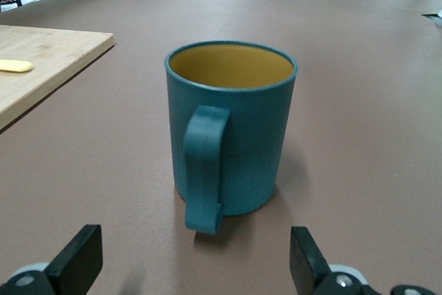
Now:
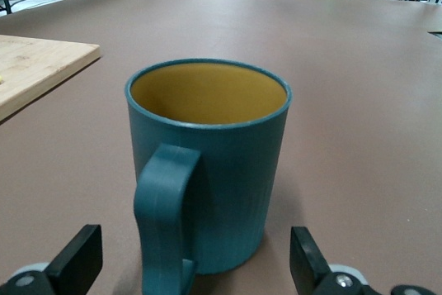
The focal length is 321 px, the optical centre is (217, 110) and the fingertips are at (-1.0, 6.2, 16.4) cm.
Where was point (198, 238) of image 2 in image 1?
[225, 183]
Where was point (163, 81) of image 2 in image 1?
[191, 59]
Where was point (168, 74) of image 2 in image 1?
[195, 53]
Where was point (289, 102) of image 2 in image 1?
[296, 72]
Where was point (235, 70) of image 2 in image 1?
[249, 49]
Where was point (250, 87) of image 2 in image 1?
[262, 62]
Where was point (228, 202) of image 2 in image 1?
[250, 153]
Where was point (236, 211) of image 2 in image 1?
[255, 161]
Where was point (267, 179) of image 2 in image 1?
[279, 136]
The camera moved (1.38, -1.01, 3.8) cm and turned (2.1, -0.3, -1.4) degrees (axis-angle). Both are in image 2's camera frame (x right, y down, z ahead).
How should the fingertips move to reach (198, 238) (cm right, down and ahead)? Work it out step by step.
Same point in image 1: (225, 183)
Lens distortion: small
Without the rotation = (225, 183) rotated by (-2.1, 0.3, 1.4) degrees = (225, 196)
Shift in y = 196 - 238 = -42 px
Pixels from centre = 196 - 110 = 86 px
Depth = (focal length * move down - pixels from centre * move ahead) / shift = (321 * (-1.01) - 86 * 3.8) / (-42) = (-324.21 - 326.8) / (-42) = -651.01 / (-42) = 15.5 cm
Right of the camera = (x - centre x) * depth / focal length = (198 - 217) * 15.5 / 321 = -0.9 cm
Down from the camera = (y - centre y) * depth / focal length = (238 - 110) * 15.5 / 321 = 6.2 cm
From the fingertips = (right, down, depth) - fingertips = (-0.9, 6.2, 15.5) - (-1.0, 6.2, 16.4) = (0.1, 0.0, -0.9) cm
Would closing now pinch that exact spot? yes
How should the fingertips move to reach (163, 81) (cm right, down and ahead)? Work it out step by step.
Same point in image 1: (191, 59)
Lens distortion: small
Without the rotation = (191, 59) rotated by (-2.1, 0.3, 1.4) degrees = (194, 70)
Shift in x = 194 - 163 = 31 px
Pixels from centre = 194 - 217 = -23 px
Depth = (focal length * move right - pixels from centre * move ahead) / shift = (321 * 1.38 - (-23) * 3.8) / 31 = (442.98 - (-87.4)) / 31 = 530.38 / 31 = 17.1 cm
Right of the camera = (x - centre x) * depth / focal length = (163 - 217) * 17.1 / 321 = -2.9 cm
Down from the camera = (y - centre y) * depth / focal length = (81 - 110) * 17.1 / 321 = -1.5 cm
From the fingertips = (right, down, depth) - fingertips = (-2.9, -1.5, 17.1) - (-1.0, 6.2, 16.4) = (-1.9, -7.7, 0.7) cm
Would closing now pinch that exact spot? no
